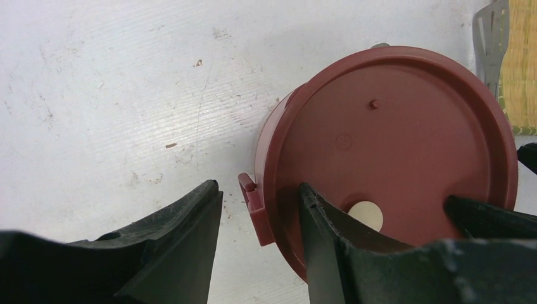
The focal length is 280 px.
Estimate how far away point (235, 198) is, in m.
0.31
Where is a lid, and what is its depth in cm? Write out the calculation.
Position in the image: (392, 135)
Endpoints: (263, 183), (505, 119)
Size in the image = sqrt((505 - 263)^2 + (183 - 119)^2) = 250 px
Physical size ≈ 13.9 cm
Distance = focal length * physical size / size in the image = 280 * 13.9 / 250 = 15.6 cm
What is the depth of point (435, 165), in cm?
15.7
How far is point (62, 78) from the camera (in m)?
0.28
